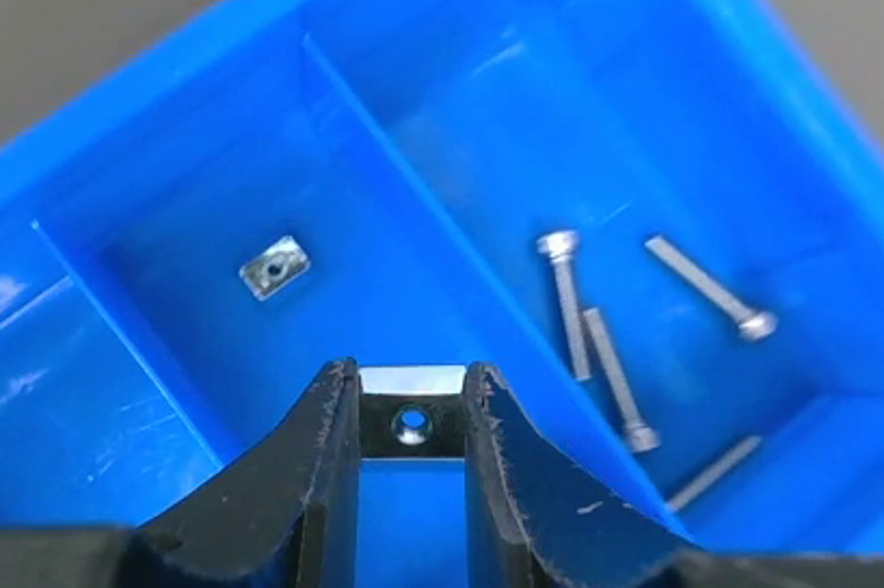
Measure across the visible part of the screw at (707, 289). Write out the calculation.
True span ≈ 4.8 cm
Endpoints: (647, 247), (771, 334)
Span in pixels = sqrt((771 - 647)^2 + (334 - 247)^2) = 151 px
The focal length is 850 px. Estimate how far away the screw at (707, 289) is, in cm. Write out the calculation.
Depth = focal length * true span / span in pixels = 850 * 4.8 / 151 = 27.0 cm
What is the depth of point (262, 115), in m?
0.25
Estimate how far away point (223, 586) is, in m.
0.04
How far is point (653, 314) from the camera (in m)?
0.28
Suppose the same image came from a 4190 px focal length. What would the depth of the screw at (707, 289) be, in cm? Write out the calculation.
Depth = focal length * true span / span in pixels = 4190 * 4.8 / 151 = 133.2 cm
